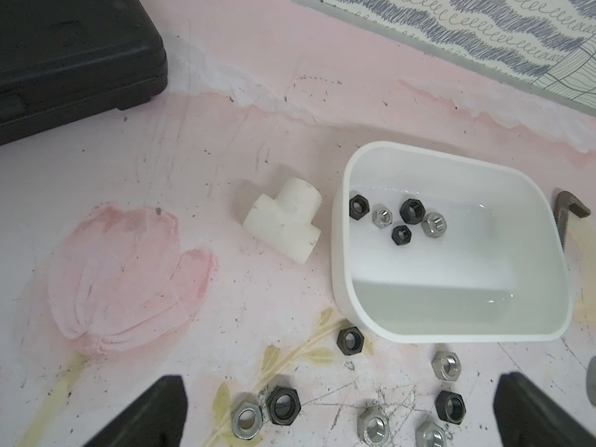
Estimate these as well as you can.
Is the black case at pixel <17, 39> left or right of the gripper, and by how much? Probably 8.9 in left.
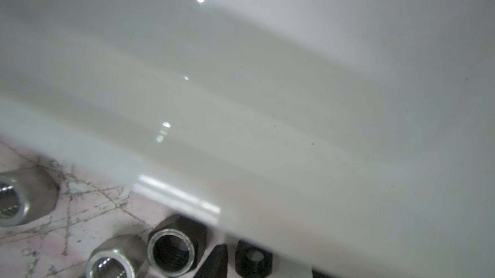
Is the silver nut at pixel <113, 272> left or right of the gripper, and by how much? Probably 3.1 in left.
